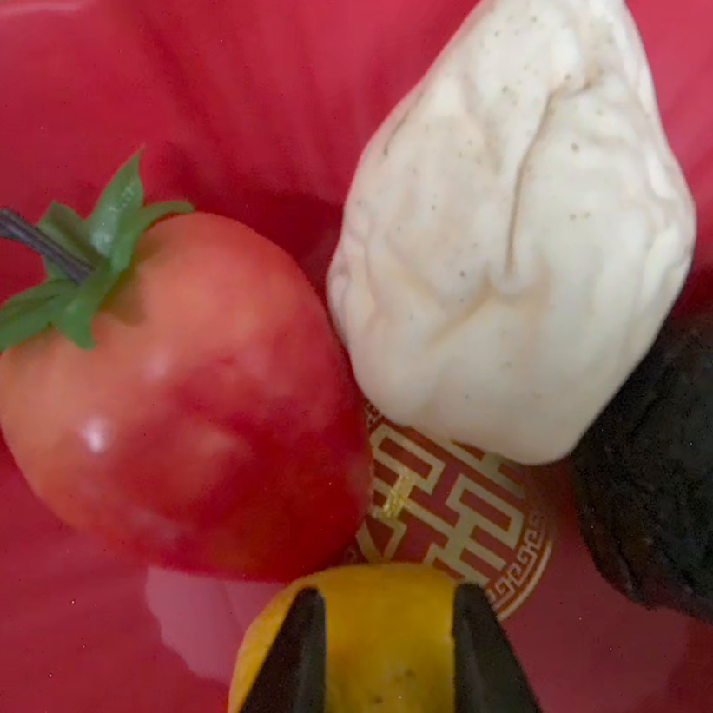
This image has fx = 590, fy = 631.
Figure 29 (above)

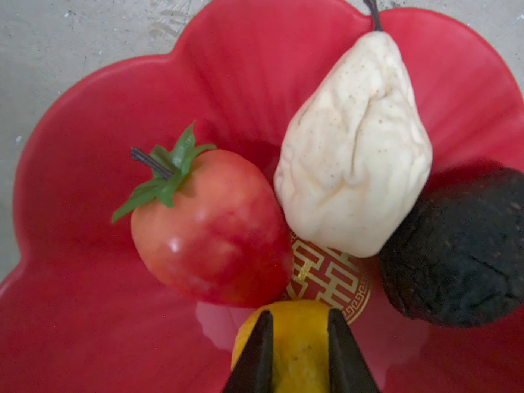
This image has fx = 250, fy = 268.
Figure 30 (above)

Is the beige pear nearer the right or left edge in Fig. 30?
Right
